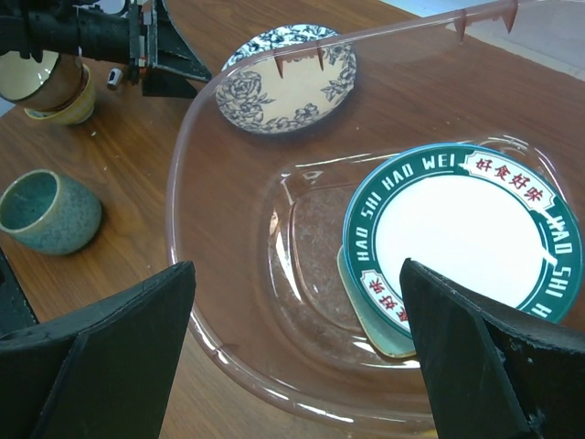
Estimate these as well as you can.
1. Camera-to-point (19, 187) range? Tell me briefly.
About 47.2cm from the camera.
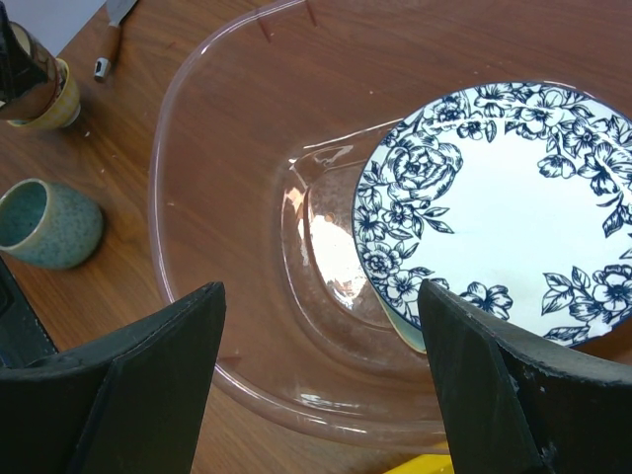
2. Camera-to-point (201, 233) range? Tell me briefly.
About 46.1cm from the camera.
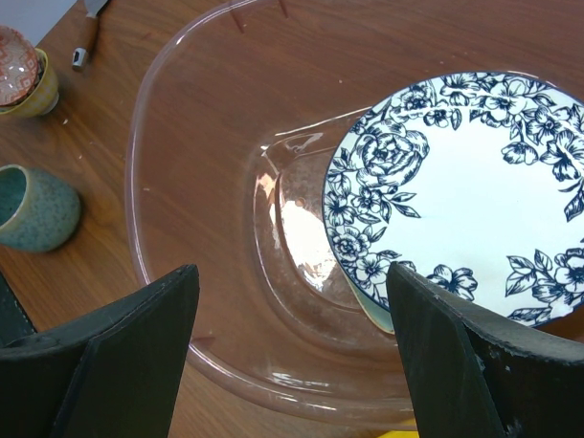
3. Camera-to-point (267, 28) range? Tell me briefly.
About 52.7cm from the camera.
